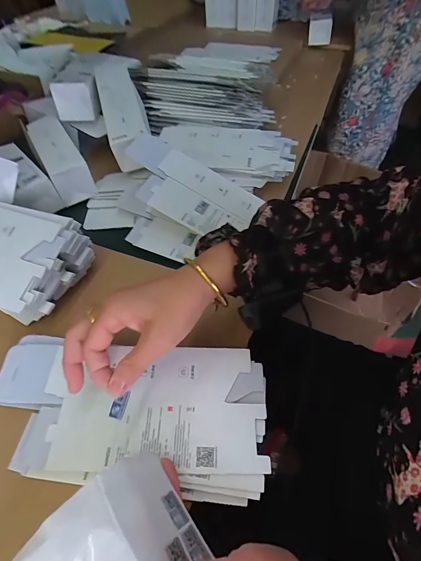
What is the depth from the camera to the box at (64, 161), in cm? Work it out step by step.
Edge pixels: (36, 119), (86, 199)
Actual size across the line of sight ≈ 16.8 cm
Size in pixels = √((86 − 36)² + (199 − 119)²) = 94 px
Focal length ≈ 310 px
Distance = focal length × actual size / size in pixels = 310 × 16.8 / 94 = 55.4 cm
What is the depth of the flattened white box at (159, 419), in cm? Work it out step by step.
Edge pixels: (61, 410), (266, 415)
Actual size across the line of sight ≈ 20.8 cm
Size in pixels = √((266 − 61)² + (415 − 410)²) = 205 px
Distance = focal length × actual size / size in pixels = 310 × 20.8 / 205 = 31.5 cm
